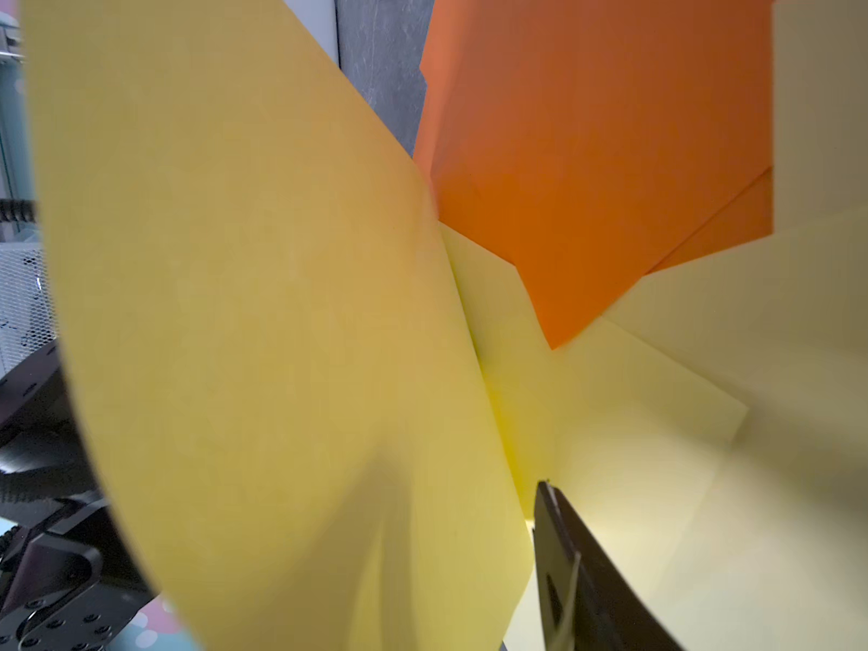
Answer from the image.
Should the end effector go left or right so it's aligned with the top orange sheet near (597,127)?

right

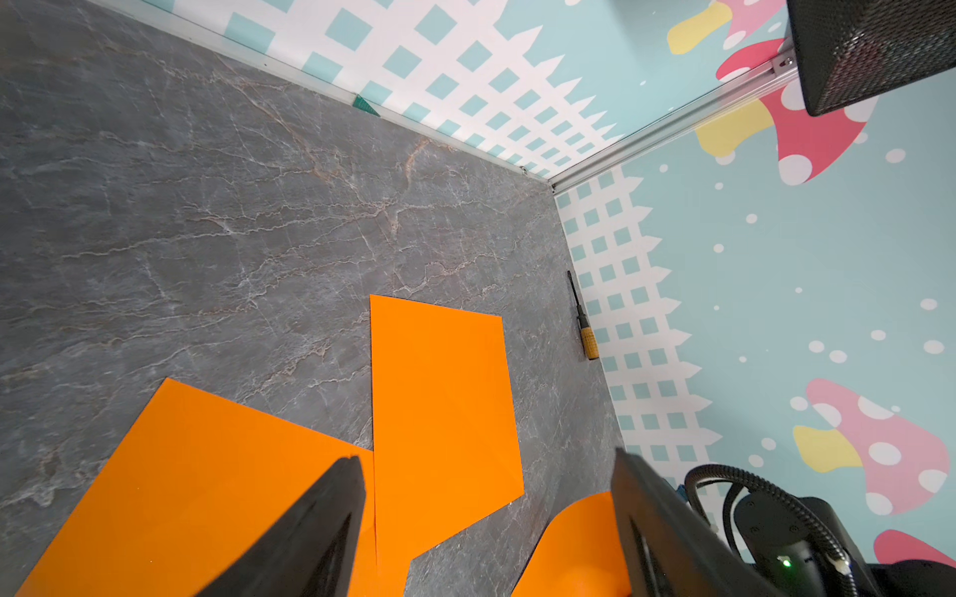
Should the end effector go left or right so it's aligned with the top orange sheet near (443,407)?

left

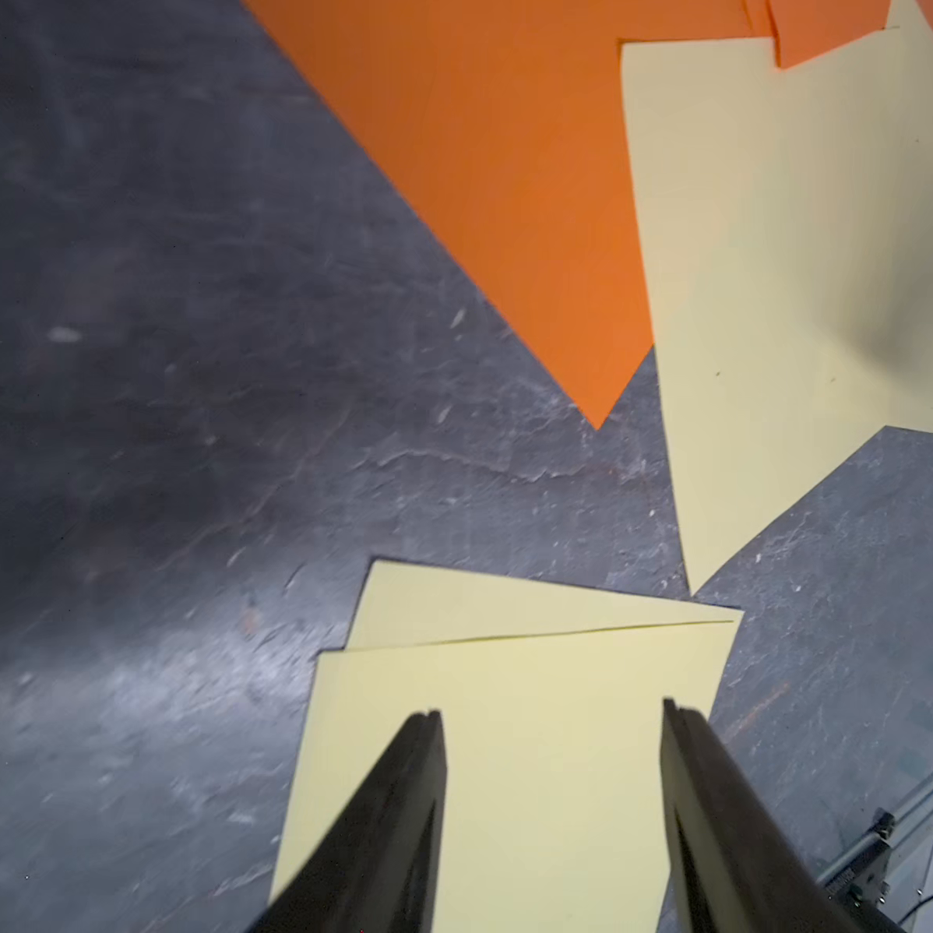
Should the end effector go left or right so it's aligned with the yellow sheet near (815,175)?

right

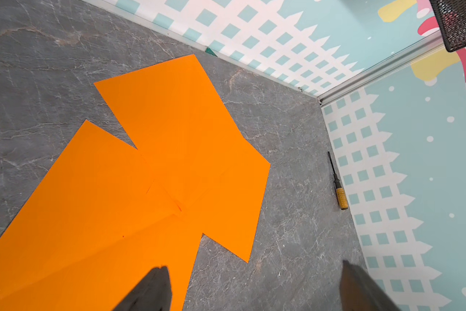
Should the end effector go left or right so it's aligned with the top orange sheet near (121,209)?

left

